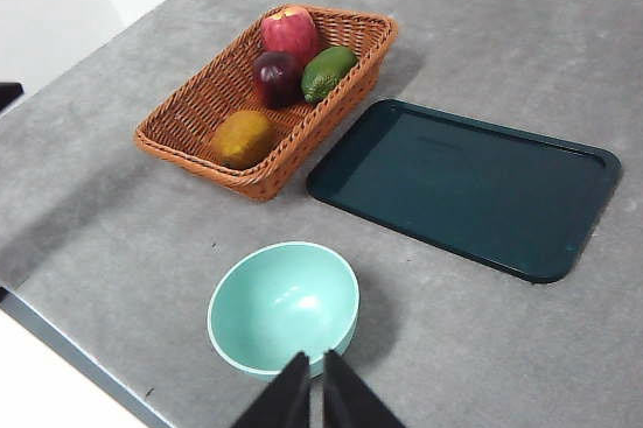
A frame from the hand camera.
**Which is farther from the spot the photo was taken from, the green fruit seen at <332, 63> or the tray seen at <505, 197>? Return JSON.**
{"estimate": "green fruit"}

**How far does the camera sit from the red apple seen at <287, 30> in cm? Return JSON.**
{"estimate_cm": 62.4}

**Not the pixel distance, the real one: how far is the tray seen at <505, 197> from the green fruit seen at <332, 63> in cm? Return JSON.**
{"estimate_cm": 24.5}

